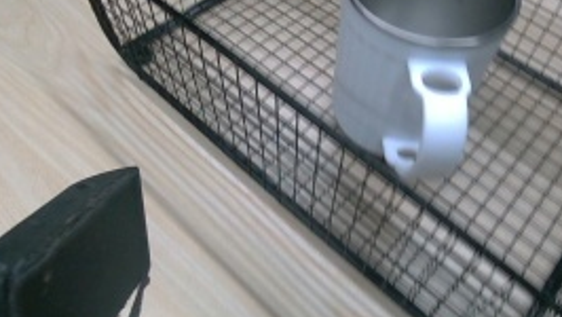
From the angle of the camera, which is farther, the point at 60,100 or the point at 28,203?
the point at 60,100

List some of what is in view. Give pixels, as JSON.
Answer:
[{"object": "mug", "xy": [410, 47]}]

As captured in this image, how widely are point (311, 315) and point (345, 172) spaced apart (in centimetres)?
9.0

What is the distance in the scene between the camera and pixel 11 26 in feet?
1.23

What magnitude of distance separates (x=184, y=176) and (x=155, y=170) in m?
0.02

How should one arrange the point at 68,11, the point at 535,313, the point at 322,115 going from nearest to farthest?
the point at 535,313
the point at 322,115
the point at 68,11

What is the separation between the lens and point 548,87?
0.32 meters

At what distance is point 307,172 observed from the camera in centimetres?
29.0

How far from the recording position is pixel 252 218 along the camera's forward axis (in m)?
0.28

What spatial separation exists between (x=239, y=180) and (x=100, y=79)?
0.443ft

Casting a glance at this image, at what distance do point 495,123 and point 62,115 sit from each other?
29.7cm

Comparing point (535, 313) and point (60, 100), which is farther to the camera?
point (60, 100)

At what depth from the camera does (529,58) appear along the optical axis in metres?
0.34

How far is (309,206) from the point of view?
278 mm

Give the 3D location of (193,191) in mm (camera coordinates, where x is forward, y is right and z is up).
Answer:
(289, -53, -20)

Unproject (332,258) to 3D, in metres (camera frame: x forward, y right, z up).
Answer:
(0.262, 0.030, -0.057)

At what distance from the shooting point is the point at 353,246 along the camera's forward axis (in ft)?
0.86

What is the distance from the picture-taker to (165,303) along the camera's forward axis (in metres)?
0.25
